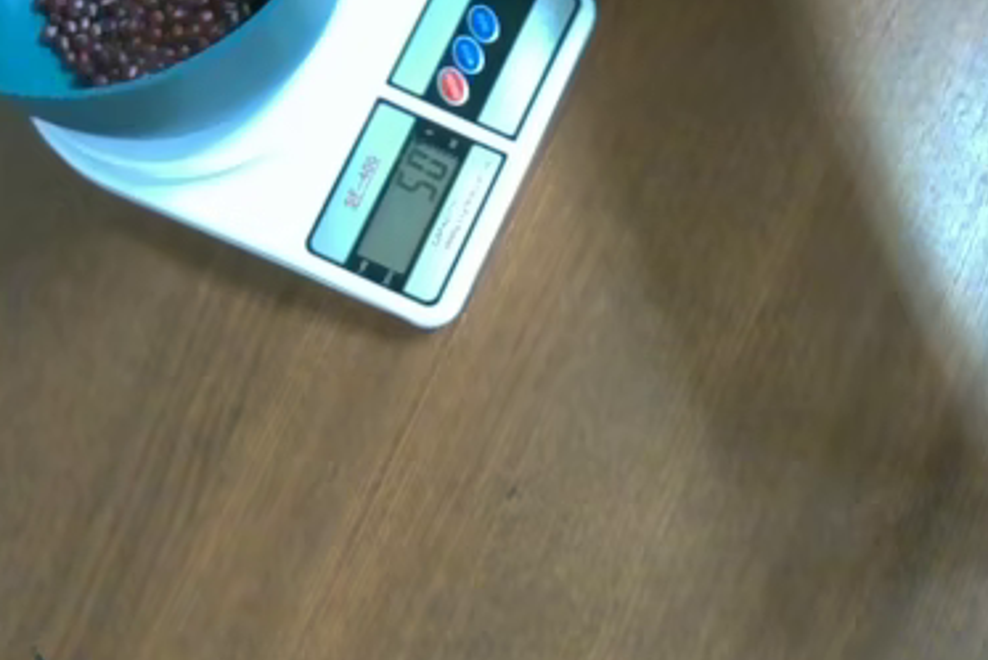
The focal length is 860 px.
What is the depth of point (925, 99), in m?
0.341
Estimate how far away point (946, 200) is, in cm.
33.4
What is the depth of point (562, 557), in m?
0.323
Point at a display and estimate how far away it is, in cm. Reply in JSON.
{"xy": [388, 245], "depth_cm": 32.8}
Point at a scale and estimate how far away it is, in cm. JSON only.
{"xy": [358, 181], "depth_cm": 33.1}
